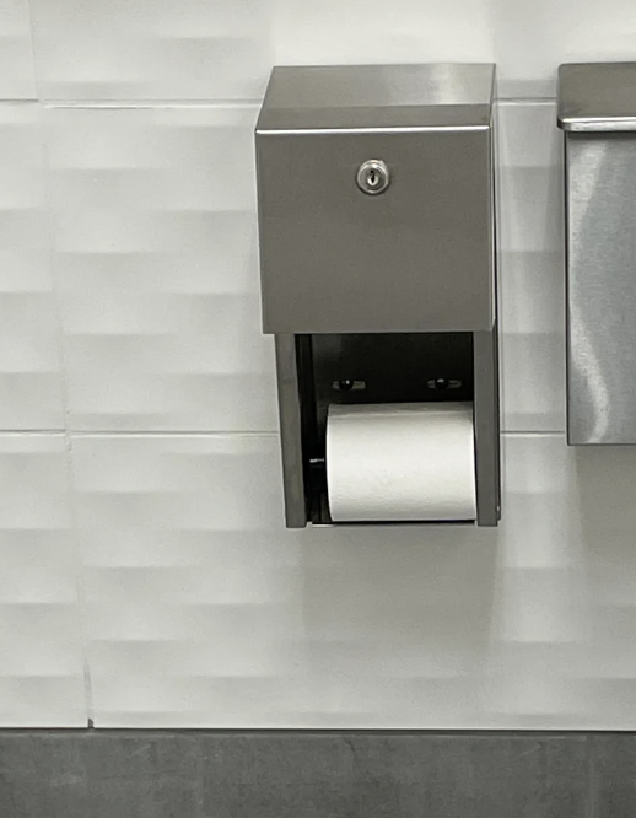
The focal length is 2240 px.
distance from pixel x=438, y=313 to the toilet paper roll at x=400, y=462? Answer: 0.4ft
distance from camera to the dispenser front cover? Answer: 4.9ft
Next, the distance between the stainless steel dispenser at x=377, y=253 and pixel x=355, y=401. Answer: 0.6ft
